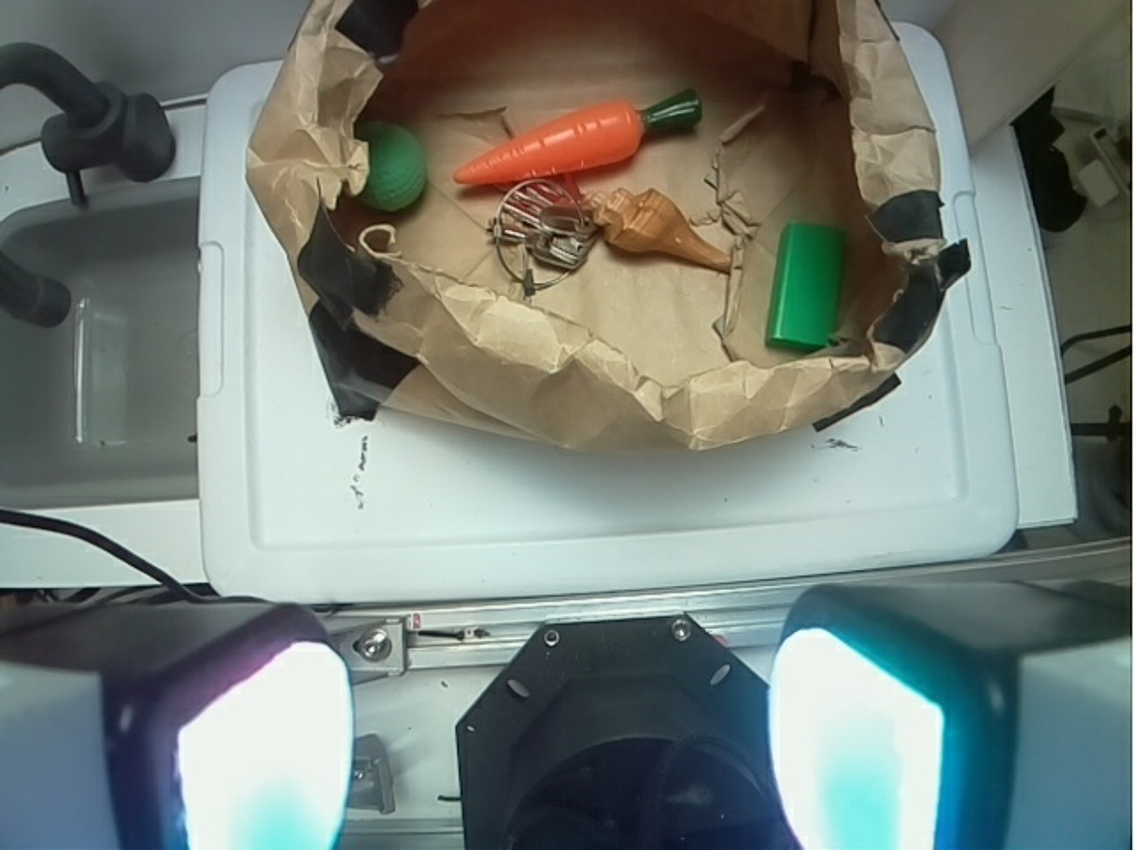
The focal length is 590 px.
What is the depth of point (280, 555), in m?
0.280
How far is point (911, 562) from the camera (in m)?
0.276
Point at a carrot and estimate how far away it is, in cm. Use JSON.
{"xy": [599, 133], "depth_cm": 28.0}
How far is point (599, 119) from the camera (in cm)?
27.9
